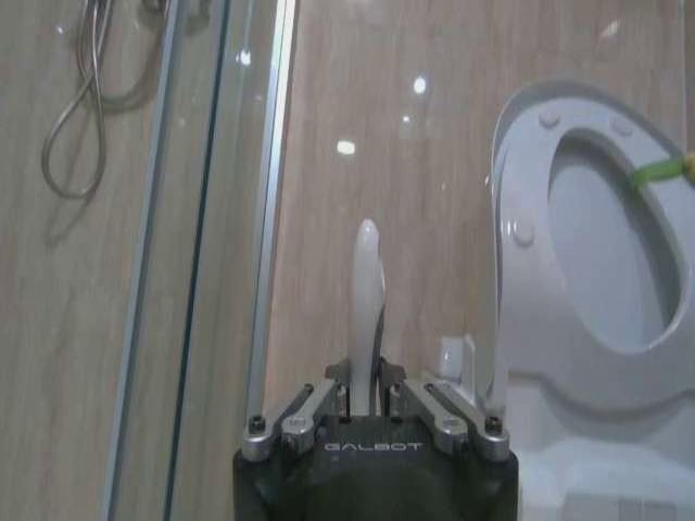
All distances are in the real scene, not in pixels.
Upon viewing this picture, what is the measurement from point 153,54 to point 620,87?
1276mm

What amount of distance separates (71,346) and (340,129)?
77.7cm

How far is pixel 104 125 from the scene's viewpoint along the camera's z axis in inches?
36.31

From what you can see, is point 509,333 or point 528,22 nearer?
point 509,333

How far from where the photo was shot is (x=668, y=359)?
1.710 feet

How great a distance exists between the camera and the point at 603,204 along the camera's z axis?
0.64 metres

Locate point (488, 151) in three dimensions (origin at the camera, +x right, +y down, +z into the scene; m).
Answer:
(0.368, -0.217, 0.942)

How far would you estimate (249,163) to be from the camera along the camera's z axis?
760 mm

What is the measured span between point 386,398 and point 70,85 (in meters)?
1.14

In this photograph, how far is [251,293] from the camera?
0.83m

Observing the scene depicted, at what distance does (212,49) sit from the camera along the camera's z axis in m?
0.56

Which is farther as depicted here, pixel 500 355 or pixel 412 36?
pixel 412 36

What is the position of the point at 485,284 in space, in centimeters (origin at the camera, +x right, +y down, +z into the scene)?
(21.4, 2.9, 55.5)

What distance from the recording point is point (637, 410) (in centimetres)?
53.2

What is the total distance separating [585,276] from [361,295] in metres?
0.57

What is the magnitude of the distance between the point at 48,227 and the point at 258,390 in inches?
23.99

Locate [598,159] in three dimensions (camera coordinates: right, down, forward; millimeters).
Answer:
(466, -141, 657)

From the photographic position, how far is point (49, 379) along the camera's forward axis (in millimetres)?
834

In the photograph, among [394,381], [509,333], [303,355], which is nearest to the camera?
[394,381]

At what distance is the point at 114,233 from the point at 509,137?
36.30 inches

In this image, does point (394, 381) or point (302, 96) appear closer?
point (394, 381)

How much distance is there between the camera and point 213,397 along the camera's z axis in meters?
0.64

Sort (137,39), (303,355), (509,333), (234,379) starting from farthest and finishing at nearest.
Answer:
(137,39) > (303,355) > (234,379) > (509,333)
